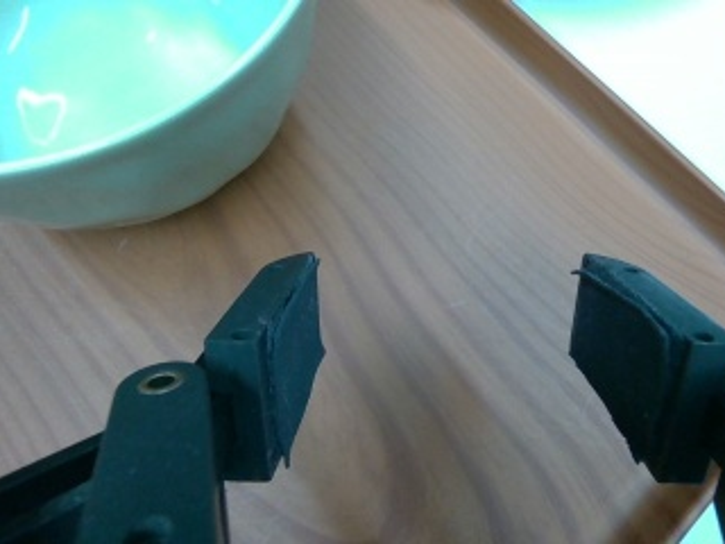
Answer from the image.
What's the distance from my viewpoint to the surface at (216, 241)? (in inches) Digits only. 5.9
What's the distance from my viewpoint to the surface at (587, 366)? (in inches) Digits only. 3.7
What's the distance from my viewpoint to the surface at (123, 343)? (in inches) Digits only. 5.5
